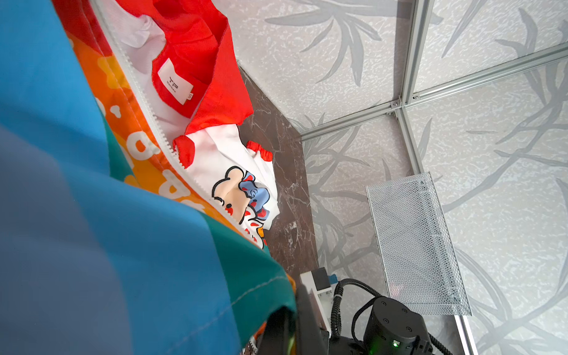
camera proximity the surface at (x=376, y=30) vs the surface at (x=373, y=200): the surface at (x=376, y=30)
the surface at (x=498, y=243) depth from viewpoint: 0.584 meters
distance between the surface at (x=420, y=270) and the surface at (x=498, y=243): 0.218 meters
